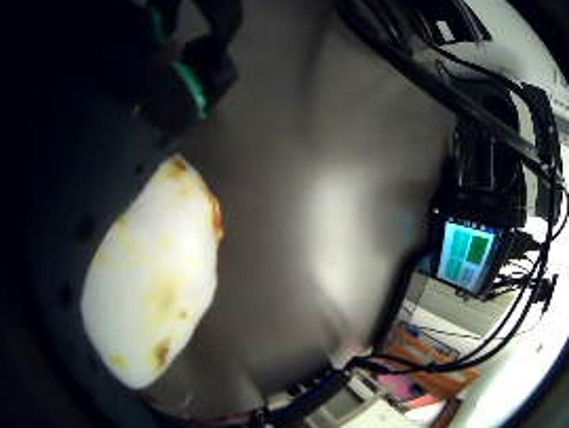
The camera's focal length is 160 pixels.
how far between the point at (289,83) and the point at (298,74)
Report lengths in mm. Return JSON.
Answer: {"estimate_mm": 8}
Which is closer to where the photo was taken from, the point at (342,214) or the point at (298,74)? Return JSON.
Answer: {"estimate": "point at (298,74)"}
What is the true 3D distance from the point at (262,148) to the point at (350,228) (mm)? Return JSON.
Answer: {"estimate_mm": 66}
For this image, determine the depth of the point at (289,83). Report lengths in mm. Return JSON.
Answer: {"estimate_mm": 58}
